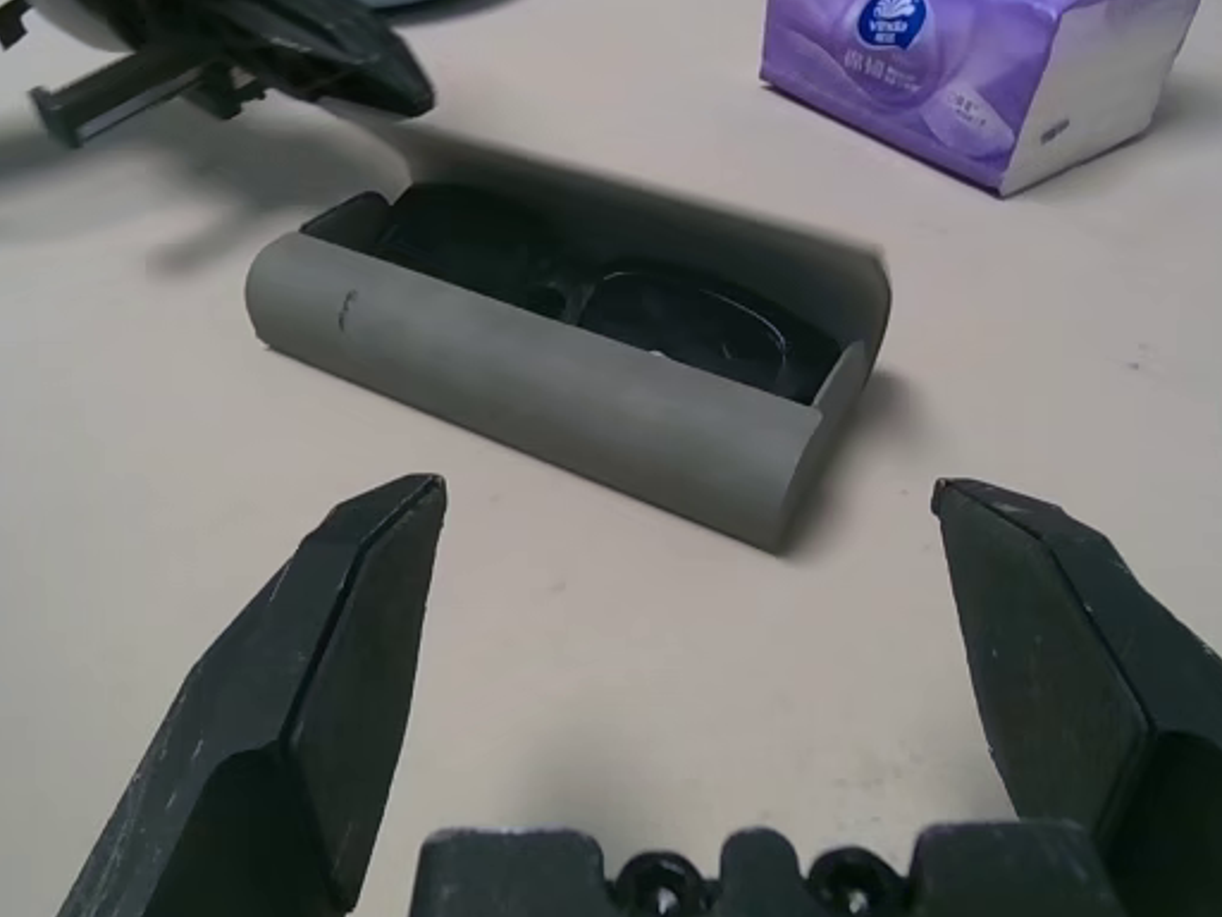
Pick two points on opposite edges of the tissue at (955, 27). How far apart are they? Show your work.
True size ≈ 14.8 cm
Edges: (767, 27), (1187, 27)
Size in the image = 1187 - 767 = 420 px
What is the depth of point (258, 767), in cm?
7.6
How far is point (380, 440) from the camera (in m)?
0.226
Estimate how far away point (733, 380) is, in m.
0.212
